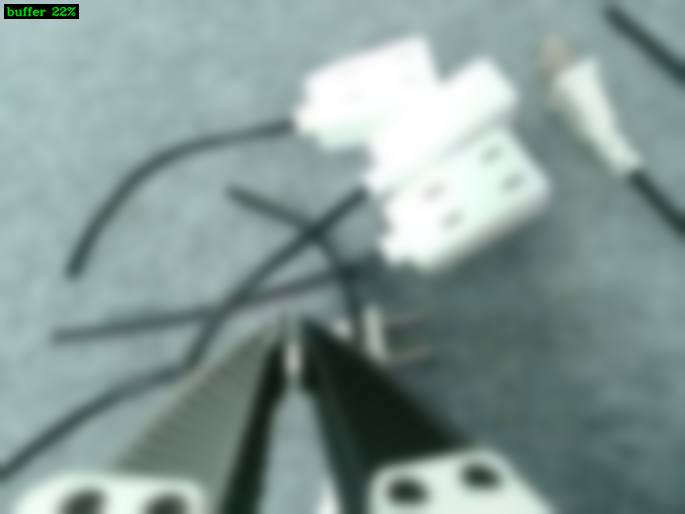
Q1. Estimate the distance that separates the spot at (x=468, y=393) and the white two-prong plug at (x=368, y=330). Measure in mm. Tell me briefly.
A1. Looks like 33 millimeters.

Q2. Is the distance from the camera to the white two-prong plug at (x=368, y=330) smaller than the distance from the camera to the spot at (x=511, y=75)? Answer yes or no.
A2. yes

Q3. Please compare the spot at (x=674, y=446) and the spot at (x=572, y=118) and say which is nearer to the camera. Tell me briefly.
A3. Should be the spot at (x=674, y=446).

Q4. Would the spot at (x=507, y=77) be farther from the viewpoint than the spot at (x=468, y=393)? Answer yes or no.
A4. yes

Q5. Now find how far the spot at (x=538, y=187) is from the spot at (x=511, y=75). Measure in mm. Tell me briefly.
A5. The distance is about 50 millimeters.

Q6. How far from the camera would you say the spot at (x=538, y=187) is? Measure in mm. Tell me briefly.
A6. Approximately 133 millimeters.

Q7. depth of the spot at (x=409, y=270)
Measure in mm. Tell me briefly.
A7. 150 millimeters, roughly.

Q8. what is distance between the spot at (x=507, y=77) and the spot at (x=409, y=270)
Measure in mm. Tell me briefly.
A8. 73 millimeters or so.

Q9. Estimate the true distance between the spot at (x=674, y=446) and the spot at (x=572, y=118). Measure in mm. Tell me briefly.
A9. That's roughly 94 millimeters.

